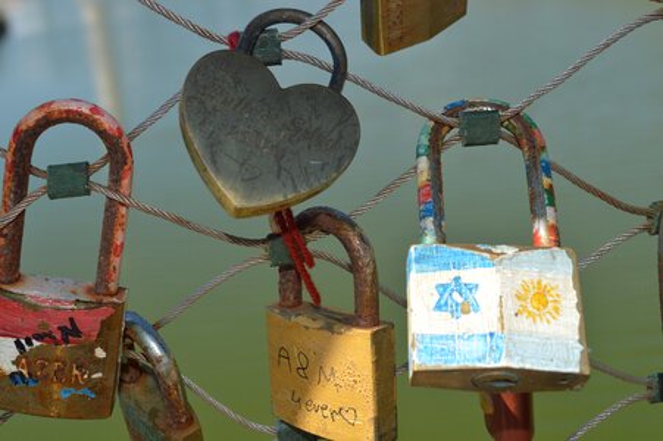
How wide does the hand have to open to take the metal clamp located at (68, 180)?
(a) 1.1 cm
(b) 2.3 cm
a
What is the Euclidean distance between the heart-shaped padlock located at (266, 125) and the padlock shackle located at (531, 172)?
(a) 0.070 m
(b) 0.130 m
a
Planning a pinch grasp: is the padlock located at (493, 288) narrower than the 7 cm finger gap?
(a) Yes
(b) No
a
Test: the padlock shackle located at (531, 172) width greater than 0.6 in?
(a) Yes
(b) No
a
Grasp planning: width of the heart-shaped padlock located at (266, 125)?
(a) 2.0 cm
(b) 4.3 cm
b
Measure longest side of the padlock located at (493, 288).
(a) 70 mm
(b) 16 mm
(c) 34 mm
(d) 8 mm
a
